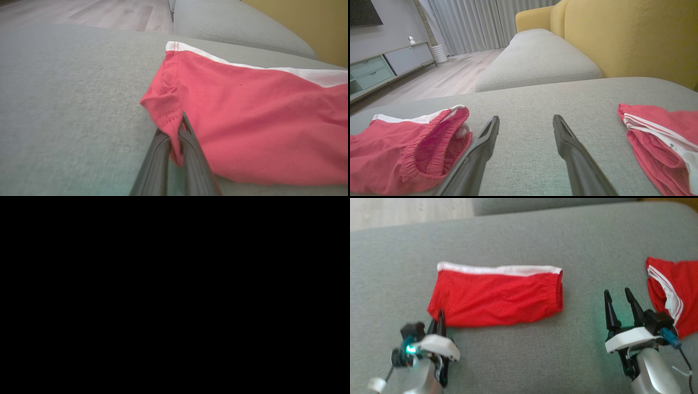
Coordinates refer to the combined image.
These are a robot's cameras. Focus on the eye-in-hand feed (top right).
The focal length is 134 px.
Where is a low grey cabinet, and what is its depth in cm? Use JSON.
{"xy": [391, 62], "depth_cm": 182.0}
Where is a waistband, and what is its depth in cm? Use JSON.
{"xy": [431, 141], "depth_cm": 16.4}
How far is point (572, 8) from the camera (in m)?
1.003
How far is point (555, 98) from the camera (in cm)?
28.9
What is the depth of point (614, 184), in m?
0.138
